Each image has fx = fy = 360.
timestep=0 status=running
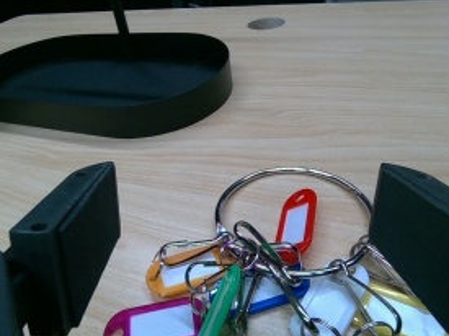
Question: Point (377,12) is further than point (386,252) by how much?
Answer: 0.356 m

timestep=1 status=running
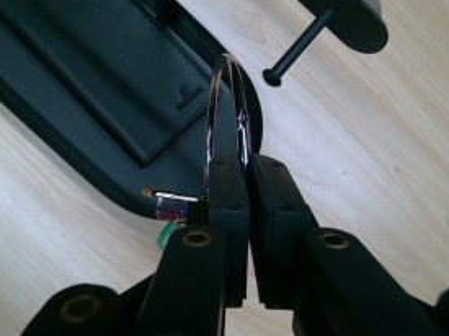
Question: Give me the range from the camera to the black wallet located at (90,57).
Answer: 0.280 m

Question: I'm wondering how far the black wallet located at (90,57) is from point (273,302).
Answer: 0.259 m

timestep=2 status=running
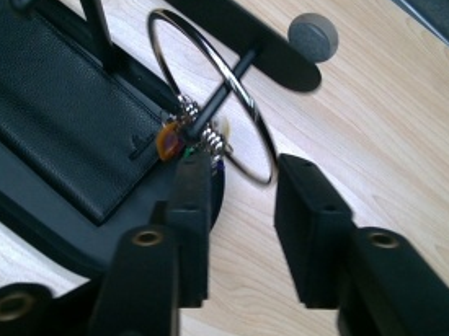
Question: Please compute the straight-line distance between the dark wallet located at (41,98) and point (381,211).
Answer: 0.299 m

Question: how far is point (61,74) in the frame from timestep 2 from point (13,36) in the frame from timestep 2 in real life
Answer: 0.045 m

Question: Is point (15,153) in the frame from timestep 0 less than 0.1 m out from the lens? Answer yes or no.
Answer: no

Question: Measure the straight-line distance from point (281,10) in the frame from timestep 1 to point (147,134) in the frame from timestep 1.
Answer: 0.172 m

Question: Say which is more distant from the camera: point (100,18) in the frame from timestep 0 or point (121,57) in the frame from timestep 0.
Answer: point (100,18) in the frame from timestep 0

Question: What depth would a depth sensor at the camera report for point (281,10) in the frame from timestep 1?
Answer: 0.333 m

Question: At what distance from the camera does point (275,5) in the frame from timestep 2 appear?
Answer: 0.332 m

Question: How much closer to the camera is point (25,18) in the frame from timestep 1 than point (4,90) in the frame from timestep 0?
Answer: 0.125 m

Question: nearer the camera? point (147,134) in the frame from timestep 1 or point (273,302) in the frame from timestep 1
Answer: point (273,302) in the frame from timestep 1

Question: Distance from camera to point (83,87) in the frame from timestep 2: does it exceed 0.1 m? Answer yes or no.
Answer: yes

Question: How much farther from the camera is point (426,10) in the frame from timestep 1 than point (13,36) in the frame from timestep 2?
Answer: 0.092 m

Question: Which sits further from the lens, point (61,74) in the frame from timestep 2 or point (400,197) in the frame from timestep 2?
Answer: point (400,197) in the frame from timestep 2

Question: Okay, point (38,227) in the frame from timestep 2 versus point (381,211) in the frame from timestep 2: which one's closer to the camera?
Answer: point (38,227) in the frame from timestep 2

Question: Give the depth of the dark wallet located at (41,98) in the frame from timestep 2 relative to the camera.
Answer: 0.262 m

